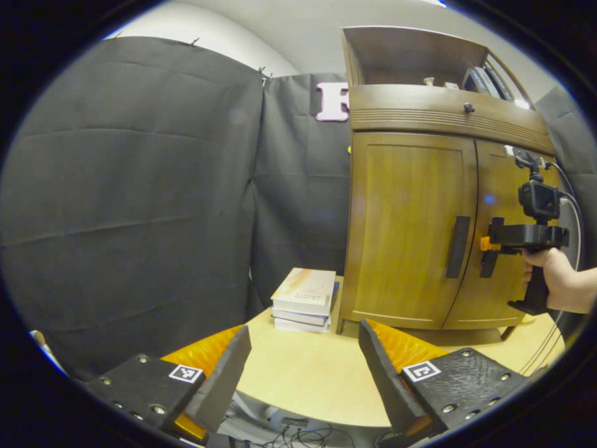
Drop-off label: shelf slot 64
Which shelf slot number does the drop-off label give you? The label gives shelf slot 64.
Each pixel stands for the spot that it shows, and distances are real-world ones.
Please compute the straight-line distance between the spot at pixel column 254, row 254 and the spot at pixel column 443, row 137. 105.8 cm
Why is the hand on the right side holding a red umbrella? It's holding a gripper device, not an umbrella.
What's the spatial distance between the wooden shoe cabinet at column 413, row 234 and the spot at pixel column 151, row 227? 85.7 cm
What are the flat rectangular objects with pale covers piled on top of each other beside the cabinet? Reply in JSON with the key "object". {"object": "books"}
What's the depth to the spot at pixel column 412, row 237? 42.5 cm
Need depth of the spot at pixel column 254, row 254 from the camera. 112.8 cm
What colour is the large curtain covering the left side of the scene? The curtain is black.
